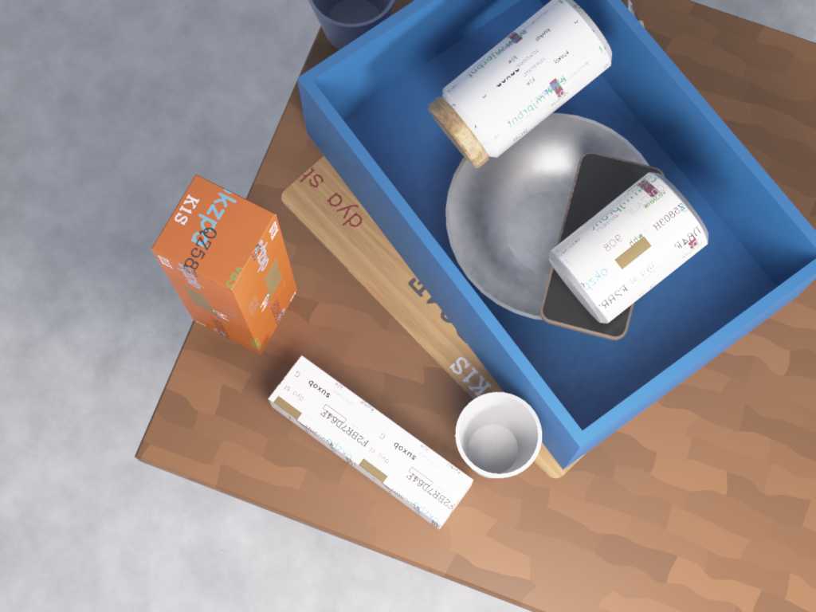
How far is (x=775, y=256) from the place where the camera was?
118.0cm

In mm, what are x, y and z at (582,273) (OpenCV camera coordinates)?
(136, -25, 1079)

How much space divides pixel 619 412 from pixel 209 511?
2.800 ft

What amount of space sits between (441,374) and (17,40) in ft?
3.458

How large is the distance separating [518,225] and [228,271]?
0.322m

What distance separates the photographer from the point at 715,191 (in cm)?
120.7

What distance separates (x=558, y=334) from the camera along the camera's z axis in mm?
1206

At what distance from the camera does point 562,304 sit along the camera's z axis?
115.0 centimetres

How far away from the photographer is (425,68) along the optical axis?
4.169 ft

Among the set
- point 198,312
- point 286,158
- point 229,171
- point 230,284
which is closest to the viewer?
point 230,284

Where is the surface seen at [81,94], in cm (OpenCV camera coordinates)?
(-45.8, -29.7, 194.0)

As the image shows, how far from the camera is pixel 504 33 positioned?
128.0 centimetres

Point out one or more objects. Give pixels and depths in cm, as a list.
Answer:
- jar (521, 81): 112.5 cm
- can (629, 246): 107.6 cm

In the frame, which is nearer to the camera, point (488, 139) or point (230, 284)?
point (230, 284)

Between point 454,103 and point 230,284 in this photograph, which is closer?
point 230,284

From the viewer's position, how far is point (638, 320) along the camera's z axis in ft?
3.967

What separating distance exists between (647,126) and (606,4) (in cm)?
13.3

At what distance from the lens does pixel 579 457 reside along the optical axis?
1.180 metres
